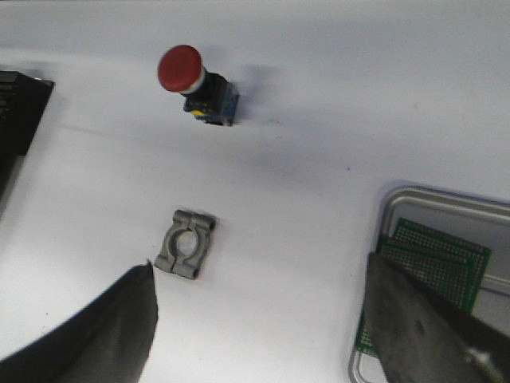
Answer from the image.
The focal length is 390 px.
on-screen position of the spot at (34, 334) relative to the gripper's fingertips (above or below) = below
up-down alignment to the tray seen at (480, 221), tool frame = 1.8 inches down
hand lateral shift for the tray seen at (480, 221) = 5.8 inches right
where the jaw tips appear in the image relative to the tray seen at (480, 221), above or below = below
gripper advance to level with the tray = 5.6 inches
